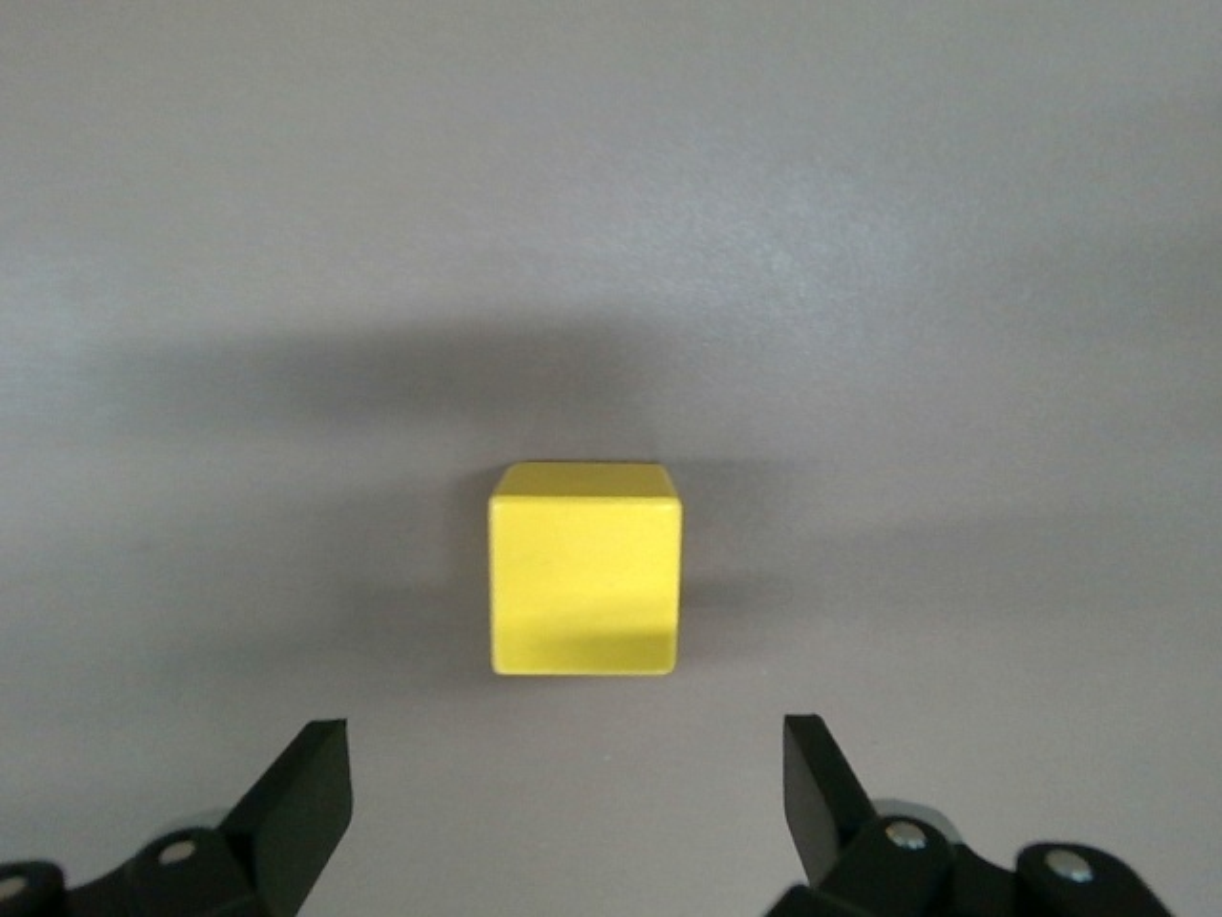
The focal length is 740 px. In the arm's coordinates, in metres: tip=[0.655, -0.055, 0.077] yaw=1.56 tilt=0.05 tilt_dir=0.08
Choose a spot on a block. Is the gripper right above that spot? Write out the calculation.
Block: pixel (583, 568)
Going straight down, the gripper lands at: (573, 659)
Error right in the image ~ 0.003 m
Error up in the image ~ 0.026 m
Image right, in the arm's axes = (cos(yaw), sin(yaw)) = (cos(1.56), sin(1.56)) = (0.011, 1.000)
Image up, in the arm's axes = (-sin(yaw), cos(yaw)) = (-1.000, 0.011)
Move = error right * image right + error up * image up = 0.003 * (0.011, 1.000) + 0.026 * (-1.000, 0.011) = (-0.026, 0.003) m
Goal = tip + move = (0.655, -0.055) + (-0.026, 0.003) = (0.629, -0.052) m
Length of the move = sqrt((-0.026)**2 + 0.003**2) = 0.026 m
Lined up (within 0.02 m)? 0.026 >= 0.02, so no
